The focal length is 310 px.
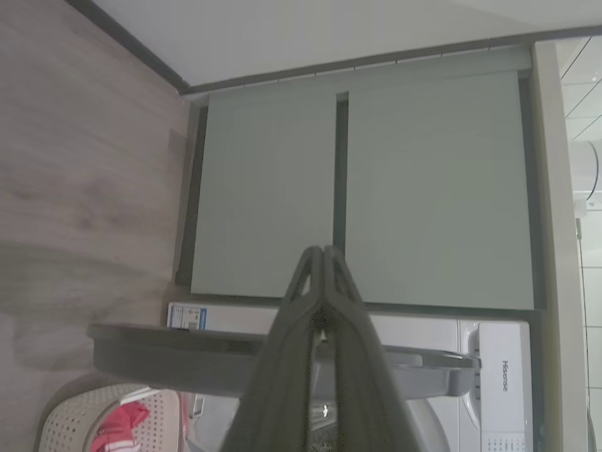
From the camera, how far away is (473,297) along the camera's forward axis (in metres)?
0.562

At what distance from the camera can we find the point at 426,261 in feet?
1.955

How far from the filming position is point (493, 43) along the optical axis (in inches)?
23.17

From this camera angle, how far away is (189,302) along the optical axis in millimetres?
761

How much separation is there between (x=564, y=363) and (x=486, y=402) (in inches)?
6.12

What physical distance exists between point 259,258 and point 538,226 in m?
0.584

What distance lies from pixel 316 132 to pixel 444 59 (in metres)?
0.312

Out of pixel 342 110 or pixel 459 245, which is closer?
pixel 459 245

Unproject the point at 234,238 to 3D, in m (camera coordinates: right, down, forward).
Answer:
(-0.154, 0.029, 0.740)

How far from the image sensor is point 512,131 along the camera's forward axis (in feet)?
1.900

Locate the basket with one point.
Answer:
(74, 420)

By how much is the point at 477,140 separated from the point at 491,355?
429 millimetres

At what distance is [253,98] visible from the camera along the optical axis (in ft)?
2.513

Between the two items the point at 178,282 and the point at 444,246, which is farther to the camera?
the point at 178,282

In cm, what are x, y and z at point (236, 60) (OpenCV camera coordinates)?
(-15.9, -40.9, 78.8)

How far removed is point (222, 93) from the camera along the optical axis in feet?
2.615

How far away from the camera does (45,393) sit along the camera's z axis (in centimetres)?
58.3
